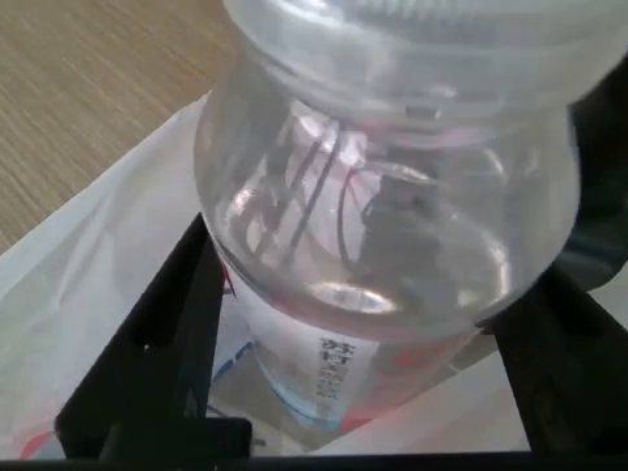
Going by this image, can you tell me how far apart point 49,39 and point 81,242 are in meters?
0.14

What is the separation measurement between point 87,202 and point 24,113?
7.0 centimetres

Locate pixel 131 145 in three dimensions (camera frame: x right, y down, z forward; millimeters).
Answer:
(-96, -47, 223)

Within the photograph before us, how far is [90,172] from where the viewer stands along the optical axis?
0.708ft

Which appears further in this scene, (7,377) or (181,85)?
(181,85)

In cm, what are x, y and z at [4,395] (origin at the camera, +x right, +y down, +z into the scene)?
(-12.6, 6.6, 17.2)

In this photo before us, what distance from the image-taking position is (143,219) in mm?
208

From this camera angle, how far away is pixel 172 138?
0.23m

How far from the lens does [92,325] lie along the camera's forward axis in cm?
18.6

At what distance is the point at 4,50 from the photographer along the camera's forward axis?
244mm

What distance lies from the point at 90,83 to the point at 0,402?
168 millimetres

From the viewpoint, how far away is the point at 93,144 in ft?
0.73

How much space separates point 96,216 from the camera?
207 mm

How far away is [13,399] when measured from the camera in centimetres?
17.2

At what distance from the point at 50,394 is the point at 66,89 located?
0.532 ft

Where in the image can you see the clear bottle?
(390,196)
